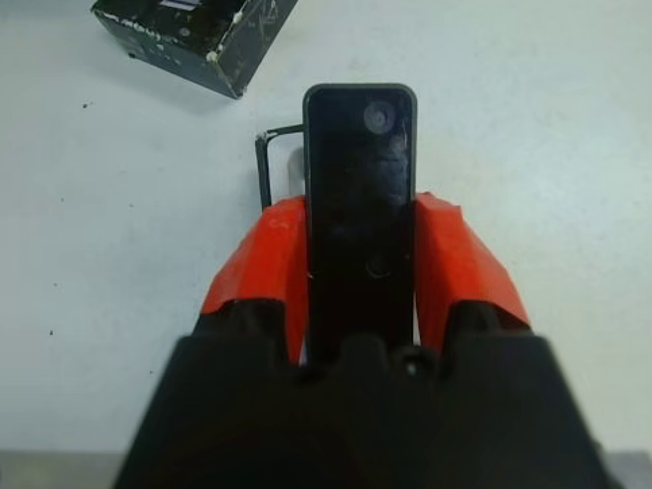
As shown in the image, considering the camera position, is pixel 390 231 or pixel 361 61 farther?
pixel 361 61

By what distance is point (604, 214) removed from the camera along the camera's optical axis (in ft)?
0.454

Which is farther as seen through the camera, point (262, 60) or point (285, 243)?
point (262, 60)

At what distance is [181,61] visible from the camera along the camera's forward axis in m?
0.155

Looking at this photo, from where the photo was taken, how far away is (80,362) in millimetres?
149

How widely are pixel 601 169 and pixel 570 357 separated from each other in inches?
2.76

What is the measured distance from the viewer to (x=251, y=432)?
1.95 inches

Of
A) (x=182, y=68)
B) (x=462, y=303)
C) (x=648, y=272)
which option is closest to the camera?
(x=462, y=303)

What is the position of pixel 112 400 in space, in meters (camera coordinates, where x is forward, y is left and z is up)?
(0.144, 0.073, -0.053)

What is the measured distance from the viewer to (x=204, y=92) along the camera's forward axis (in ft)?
0.552

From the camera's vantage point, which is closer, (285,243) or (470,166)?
(285,243)

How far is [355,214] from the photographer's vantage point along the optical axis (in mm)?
114

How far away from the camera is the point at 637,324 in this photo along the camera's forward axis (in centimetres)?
12.9

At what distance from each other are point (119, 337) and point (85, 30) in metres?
0.134

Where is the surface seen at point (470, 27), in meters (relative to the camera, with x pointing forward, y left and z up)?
(0.162, -0.060, 0.090)

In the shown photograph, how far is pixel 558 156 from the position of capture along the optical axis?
0.145 metres

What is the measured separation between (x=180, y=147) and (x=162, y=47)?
0.118ft

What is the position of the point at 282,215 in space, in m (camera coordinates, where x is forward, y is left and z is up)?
(0.108, 0.011, 0.008)

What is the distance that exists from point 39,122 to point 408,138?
0.512 ft

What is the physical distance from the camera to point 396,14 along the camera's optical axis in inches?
6.56

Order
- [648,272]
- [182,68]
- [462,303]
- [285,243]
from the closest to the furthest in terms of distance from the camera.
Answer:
[462,303] → [285,243] → [648,272] → [182,68]

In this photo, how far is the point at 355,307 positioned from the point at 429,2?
135 mm

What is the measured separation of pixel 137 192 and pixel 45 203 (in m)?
0.037
